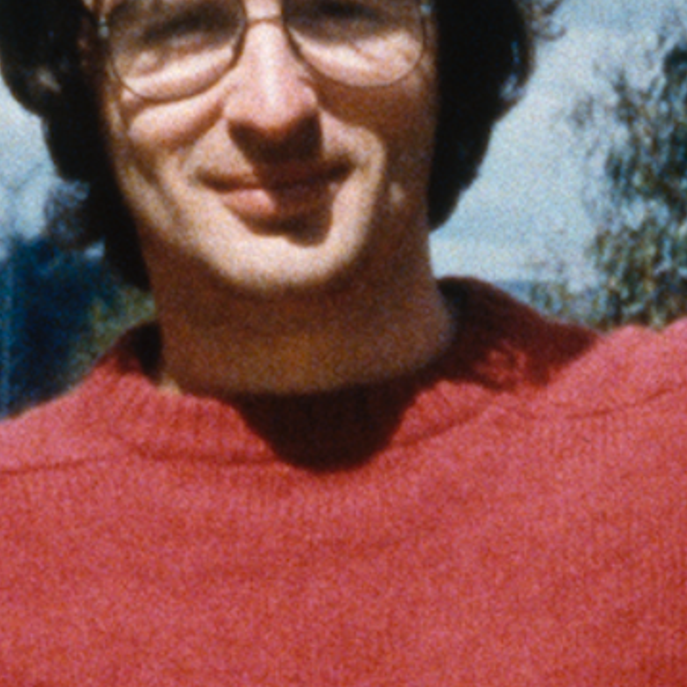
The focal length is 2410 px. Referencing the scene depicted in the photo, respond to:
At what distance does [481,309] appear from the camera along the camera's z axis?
1.78 meters

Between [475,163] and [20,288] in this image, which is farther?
[20,288]

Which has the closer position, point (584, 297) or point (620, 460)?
point (620, 460)

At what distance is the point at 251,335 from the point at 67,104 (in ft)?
0.97

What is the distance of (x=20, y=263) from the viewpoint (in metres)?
7.63

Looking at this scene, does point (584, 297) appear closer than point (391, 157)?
No

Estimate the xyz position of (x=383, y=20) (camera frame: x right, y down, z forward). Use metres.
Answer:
(0.03, -0.22, 1.66)

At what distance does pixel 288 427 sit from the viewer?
169 centimetres

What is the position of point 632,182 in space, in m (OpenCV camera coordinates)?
(1.29, -0.72, 10.85)

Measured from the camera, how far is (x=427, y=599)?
5.26ft

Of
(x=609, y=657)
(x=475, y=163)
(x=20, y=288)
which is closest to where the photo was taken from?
(x=609, y=657)

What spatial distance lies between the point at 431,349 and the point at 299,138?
0.21 metres

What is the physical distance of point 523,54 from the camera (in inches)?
76.4

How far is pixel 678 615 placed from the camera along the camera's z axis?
5.22 ft

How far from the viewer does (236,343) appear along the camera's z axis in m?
1.72

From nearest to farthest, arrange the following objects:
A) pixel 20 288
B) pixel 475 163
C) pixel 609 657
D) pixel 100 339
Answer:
pixel 609 657
pixel 475 163
pixel 20 288
pixel 100 339

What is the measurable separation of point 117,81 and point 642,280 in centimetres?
880

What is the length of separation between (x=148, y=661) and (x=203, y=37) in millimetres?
423

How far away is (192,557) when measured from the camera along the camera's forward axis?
1.64m

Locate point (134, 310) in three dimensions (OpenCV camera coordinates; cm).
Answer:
(-63, -10, 723)

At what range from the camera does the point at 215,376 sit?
1729mm

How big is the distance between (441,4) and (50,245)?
55 centimetres

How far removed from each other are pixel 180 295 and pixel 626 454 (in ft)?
1.13
